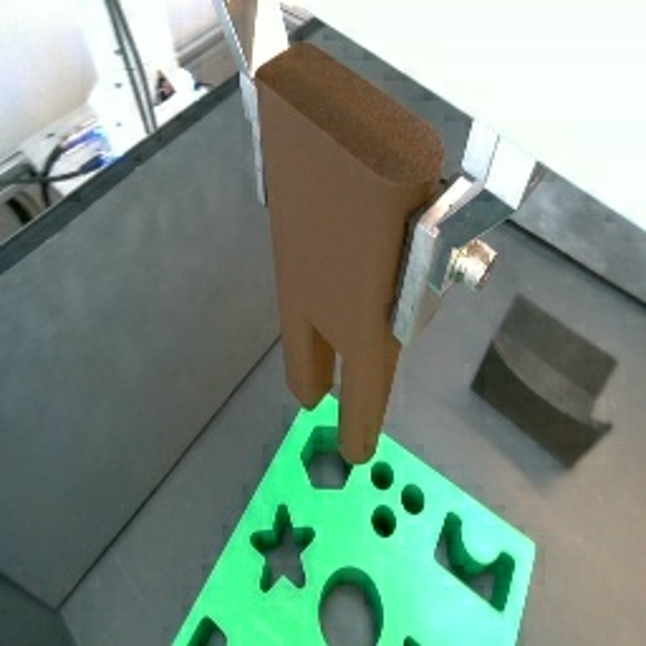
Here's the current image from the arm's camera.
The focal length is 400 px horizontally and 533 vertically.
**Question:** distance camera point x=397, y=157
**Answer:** ~10.8 cm.

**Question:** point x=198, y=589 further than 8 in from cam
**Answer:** Yes.

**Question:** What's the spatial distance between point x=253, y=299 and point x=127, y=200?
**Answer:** ~15.6 cm.

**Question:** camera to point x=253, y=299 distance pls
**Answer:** ~47.4 cm.

